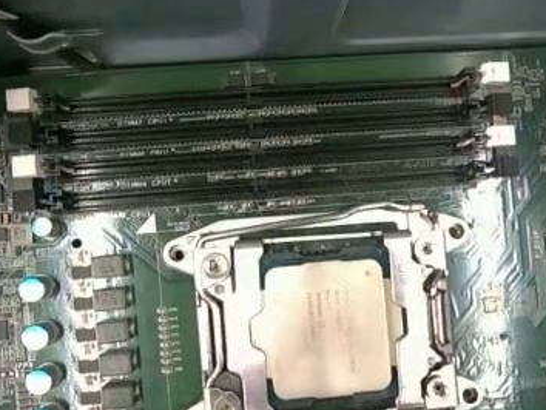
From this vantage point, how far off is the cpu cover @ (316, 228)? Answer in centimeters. 20.3 cm
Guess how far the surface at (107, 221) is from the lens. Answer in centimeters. 20.3 cm
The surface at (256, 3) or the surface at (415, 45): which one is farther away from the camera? the surface at (415, 45)
